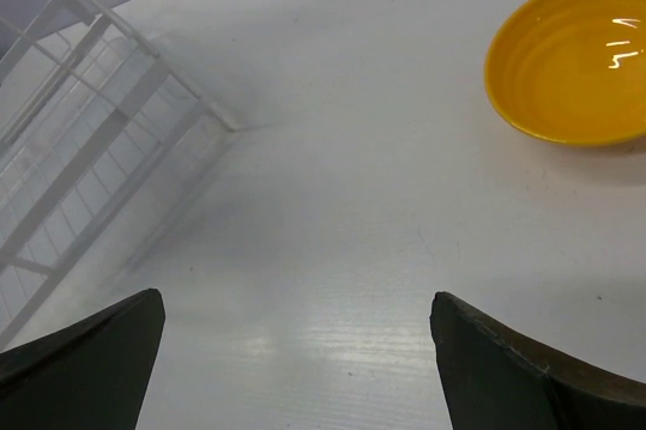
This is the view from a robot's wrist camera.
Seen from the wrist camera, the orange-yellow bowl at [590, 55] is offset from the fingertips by 19.1cm to the right.
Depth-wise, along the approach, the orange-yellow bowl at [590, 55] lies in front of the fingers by 21.8cm.
